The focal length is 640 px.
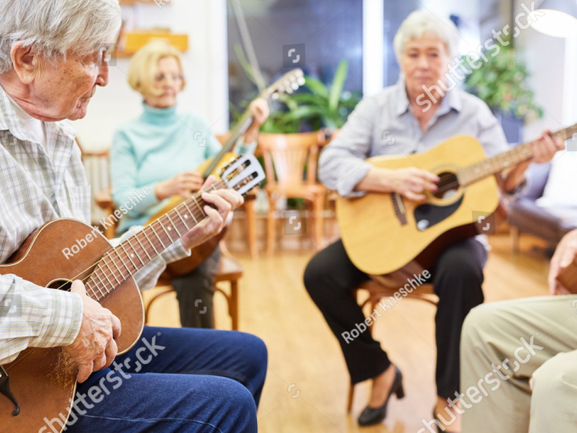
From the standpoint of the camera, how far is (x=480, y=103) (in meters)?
2.33

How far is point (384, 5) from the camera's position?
5936 mm

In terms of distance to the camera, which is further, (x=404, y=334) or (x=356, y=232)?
(x=404, y=334)

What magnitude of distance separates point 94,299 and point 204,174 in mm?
1177

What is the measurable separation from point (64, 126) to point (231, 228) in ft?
13.5

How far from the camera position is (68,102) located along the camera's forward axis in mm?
1162

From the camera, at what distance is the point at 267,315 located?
11.4 ft

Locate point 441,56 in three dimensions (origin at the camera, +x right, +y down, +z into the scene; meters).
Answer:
(0.53, -0.56, 2.25)

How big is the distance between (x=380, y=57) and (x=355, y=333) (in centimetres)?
426

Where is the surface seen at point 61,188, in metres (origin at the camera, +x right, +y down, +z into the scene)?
(-0.45, -0.06, 1.28)

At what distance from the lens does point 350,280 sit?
2184mm

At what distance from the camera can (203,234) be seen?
4.86 feet

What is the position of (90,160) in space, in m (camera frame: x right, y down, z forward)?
(-1.61, -0.46, 5.20)

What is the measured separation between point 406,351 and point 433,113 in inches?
46.0

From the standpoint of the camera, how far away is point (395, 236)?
83.4 inches

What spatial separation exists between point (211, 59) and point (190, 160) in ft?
10.8

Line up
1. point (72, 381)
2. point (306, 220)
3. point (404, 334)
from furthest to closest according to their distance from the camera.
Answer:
point (306, 220)
point (404, 334)
point (72, 381)

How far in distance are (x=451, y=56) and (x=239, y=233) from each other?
11.2ft

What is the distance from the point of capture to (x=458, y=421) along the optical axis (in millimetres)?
2098

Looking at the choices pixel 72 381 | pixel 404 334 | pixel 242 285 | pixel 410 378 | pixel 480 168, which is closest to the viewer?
pixel 72 381

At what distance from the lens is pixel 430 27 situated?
224 cm

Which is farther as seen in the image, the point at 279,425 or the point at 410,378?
the point at 410,378

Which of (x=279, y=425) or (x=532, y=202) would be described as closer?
(x=279, y=425)
